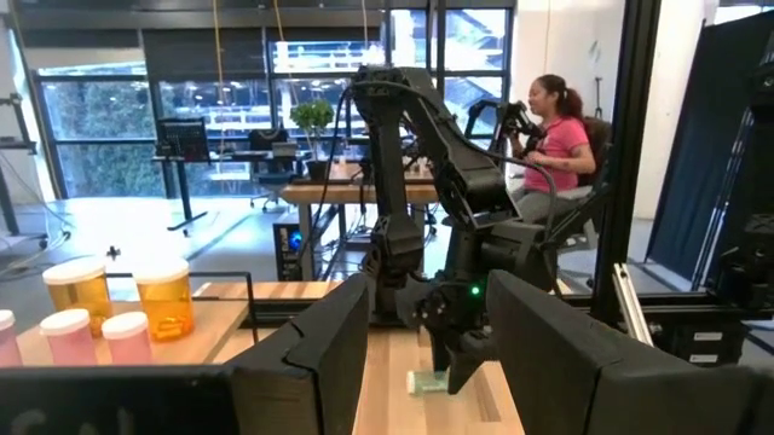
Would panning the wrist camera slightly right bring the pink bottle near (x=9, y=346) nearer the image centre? no
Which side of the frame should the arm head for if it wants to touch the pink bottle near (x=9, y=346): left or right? left
